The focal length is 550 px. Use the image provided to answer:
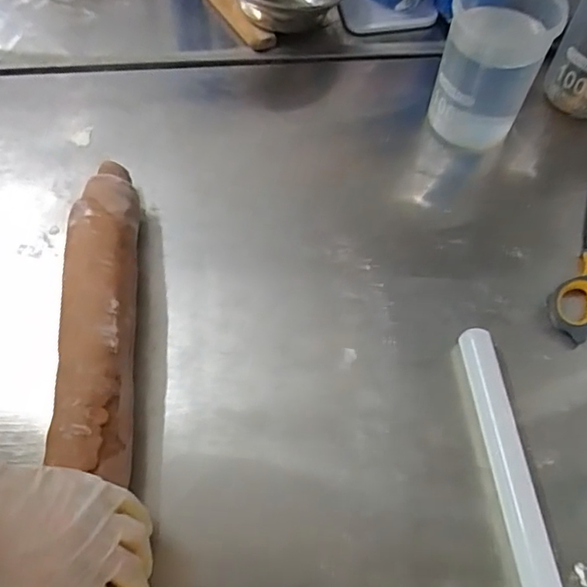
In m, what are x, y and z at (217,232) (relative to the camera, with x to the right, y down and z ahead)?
(-0.076, -0.061, 0.554)

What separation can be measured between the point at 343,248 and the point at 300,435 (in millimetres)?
189

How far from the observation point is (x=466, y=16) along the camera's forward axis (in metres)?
0.543

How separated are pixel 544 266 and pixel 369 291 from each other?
0.173m

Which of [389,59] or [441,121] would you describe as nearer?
[441,121]

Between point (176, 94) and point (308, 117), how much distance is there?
0.163 meters

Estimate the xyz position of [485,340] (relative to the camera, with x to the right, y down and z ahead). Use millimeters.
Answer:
(161, 40, 466)

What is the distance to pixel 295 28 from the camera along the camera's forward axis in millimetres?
655

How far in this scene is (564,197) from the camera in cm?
69.7

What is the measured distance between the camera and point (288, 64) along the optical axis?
674 mm

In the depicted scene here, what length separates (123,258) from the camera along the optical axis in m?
0.474

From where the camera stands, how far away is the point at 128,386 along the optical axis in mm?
436

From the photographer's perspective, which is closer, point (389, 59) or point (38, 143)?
point (38, 143)

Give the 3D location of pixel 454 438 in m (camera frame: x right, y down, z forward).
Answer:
(0.129, 0.117, 0.445)

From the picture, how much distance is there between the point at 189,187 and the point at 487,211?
364 millimetres

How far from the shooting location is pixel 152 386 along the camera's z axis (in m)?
0.493

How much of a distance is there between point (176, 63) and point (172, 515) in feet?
1.690

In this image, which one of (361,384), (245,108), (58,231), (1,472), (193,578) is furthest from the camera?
(245,108)

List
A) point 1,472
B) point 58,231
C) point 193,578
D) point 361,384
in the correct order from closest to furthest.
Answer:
1. point 1,472
2. point 193,578
3. point 361,384
4. point 58,231

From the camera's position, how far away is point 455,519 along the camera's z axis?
1.359 ft

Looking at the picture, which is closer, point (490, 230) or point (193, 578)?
point (193, 578)

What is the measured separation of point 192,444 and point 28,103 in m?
0.438

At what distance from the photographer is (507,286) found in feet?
1.702
